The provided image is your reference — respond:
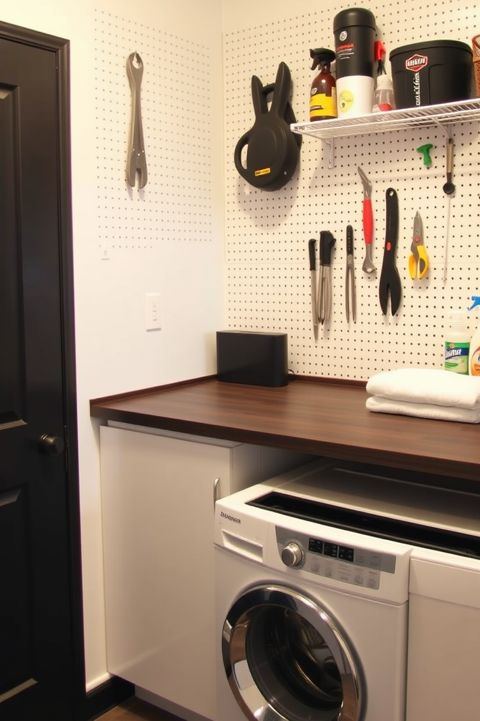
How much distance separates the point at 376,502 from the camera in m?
1.75

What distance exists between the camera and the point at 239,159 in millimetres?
2498

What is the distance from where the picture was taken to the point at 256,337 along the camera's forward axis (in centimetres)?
245

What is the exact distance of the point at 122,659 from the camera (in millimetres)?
2237

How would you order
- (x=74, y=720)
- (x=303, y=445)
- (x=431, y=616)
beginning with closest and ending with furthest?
(x=431, y=616), (x=303, y=445), (x=74, y=720)

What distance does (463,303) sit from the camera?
2.16 metres

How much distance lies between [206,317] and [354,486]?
3.32ft

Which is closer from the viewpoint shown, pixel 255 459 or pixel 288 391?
pixel 255 459

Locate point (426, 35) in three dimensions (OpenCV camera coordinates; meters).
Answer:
(0.58, -1.01, 2.14)

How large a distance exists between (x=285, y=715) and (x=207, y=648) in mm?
367

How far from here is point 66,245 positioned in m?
2.04

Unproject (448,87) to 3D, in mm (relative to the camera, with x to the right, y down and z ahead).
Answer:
(590, -773, 1940)

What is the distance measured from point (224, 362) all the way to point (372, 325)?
56 centimetres

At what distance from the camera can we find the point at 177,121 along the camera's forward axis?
2435mm

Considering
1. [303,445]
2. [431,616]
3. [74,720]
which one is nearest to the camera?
[431,616]

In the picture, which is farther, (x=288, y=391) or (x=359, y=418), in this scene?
(x=288, y=391)

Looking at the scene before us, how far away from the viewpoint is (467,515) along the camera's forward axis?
5.37 feet

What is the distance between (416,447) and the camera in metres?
1.61

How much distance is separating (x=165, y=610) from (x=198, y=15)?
204cm

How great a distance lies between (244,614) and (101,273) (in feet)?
3.63

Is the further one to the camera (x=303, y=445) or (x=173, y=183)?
(x=173, y=183)

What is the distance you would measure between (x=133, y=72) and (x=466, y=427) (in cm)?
150

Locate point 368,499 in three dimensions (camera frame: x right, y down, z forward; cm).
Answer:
(33, 35, 177)
